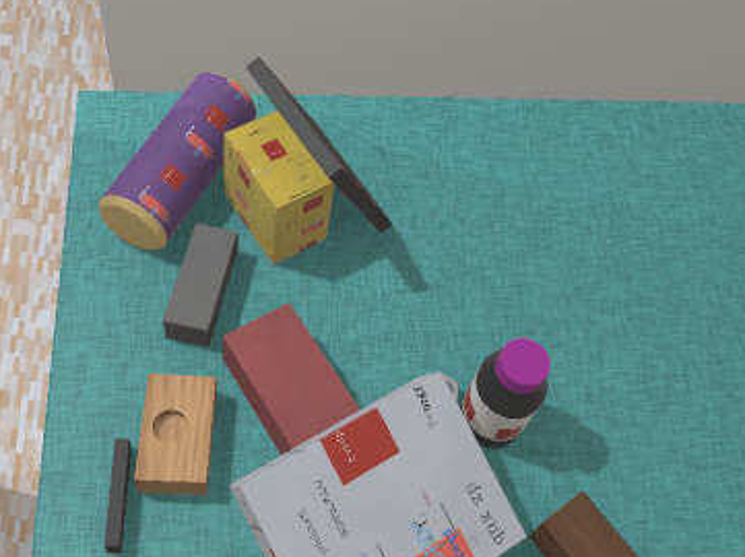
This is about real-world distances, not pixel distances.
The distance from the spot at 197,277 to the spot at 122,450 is 12.3 cm.
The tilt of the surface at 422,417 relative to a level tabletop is 22°.
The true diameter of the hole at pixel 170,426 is 2.1 cm.
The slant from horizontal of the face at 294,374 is 0°.
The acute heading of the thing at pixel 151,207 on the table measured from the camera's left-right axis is 65°.
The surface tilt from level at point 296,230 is 90°.
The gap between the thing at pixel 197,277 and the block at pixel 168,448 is 3.1 cm.
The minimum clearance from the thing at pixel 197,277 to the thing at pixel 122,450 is 7.7 cm.
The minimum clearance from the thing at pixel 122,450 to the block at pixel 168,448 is 0.6 cm.
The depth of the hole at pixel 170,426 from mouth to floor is 0.6 cm.
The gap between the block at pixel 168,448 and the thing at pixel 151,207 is 9.5 cm.
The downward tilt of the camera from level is 60°.
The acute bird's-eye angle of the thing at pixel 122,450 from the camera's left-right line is 88°.
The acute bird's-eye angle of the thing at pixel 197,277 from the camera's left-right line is 80°.
